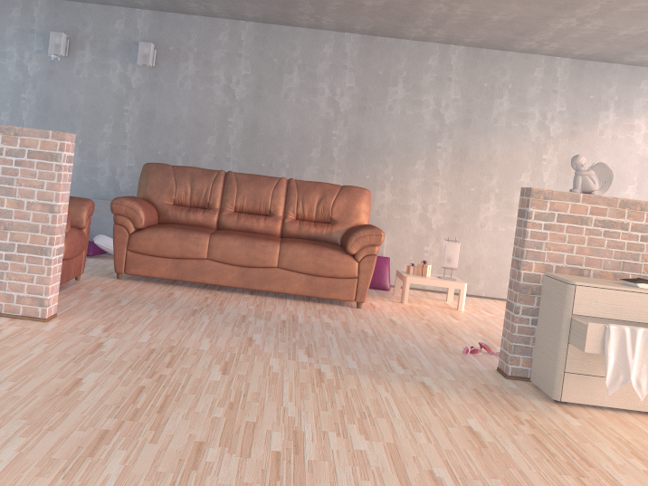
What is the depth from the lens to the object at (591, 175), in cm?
445.5
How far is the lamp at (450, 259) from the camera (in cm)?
714.5
